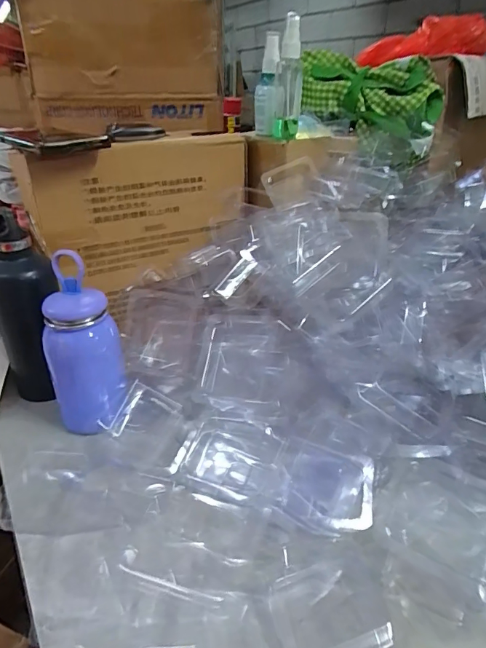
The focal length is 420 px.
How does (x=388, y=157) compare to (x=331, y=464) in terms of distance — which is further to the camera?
(x=388, y=157)

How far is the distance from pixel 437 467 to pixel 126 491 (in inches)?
11.27

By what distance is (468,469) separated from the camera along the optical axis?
37.4cm

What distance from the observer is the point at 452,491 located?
370 millimetres

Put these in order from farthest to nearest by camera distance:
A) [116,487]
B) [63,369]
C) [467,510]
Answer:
[63,369], [116,487], [467,510]

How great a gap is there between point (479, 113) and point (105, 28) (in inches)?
24.35

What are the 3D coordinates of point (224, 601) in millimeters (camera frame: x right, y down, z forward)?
(-14, 206, 315)

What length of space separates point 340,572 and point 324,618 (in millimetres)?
36

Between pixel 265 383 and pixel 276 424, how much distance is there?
0.211ft

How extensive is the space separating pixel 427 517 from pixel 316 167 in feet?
1.437

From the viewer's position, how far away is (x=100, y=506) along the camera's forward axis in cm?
38.5

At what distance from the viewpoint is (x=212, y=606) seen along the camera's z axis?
31.2 centimetres

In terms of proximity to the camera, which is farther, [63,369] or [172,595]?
[63,369]

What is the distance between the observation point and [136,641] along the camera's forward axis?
0.290 metres

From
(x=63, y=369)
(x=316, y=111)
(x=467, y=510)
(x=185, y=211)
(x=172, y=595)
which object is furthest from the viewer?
(x=316, y=111)

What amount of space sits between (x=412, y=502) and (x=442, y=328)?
0.193 m

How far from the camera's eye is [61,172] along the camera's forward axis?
1.619 feet

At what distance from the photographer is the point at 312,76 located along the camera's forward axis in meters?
0.658

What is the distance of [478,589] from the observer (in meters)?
0.319

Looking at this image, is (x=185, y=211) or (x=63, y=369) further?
(x=185, y=211)

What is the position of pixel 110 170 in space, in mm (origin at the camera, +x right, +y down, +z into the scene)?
(-159, -185, 509)

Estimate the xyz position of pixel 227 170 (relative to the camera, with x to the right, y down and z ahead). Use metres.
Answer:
(-0.022, -0.214, 0.594)

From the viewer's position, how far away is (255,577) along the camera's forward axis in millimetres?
330
